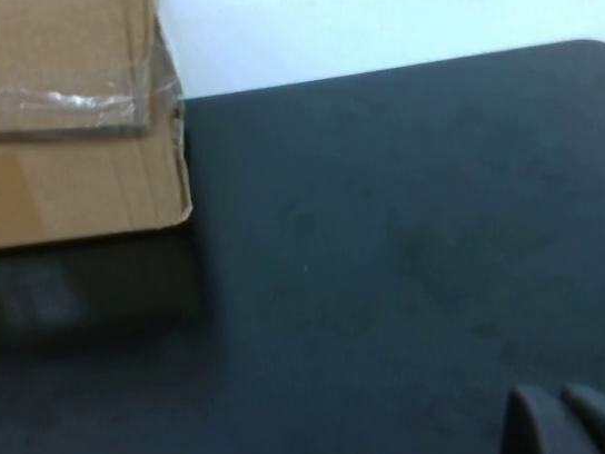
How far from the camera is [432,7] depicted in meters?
0.665

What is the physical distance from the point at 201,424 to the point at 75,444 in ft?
0.220

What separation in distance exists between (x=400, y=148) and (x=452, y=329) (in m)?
0.205

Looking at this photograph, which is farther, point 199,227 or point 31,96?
point 199,227

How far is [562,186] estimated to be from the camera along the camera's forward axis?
52.3 centimetres

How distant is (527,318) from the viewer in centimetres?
41.7

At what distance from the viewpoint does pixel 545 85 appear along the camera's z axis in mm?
645

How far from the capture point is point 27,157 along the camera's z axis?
0.431 metres

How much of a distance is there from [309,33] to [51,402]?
0.425 m

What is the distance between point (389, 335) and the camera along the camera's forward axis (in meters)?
0.407

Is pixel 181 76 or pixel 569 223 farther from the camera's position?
pixel 181 76

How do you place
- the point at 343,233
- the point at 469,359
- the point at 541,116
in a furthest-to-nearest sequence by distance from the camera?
the point at 541,116
the point at 343,233
the point at 469,359

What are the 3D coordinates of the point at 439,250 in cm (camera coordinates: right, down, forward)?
(9.4, 1.7, 46.7)

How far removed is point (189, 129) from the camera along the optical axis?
0.599 m

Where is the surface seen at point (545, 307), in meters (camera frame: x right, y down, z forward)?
(0.150, 0.050, 0.423)

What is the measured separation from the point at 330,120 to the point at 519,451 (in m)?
0.517

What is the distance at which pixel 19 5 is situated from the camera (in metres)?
0.361

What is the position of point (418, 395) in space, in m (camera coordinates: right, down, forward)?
(0.064, 0.093, 0.371)

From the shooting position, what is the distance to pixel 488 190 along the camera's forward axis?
520 millimetres

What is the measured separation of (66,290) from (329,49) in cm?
36.1

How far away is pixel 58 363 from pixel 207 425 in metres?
0.105

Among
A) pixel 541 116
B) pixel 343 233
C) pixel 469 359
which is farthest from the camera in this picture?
pixel 541 116
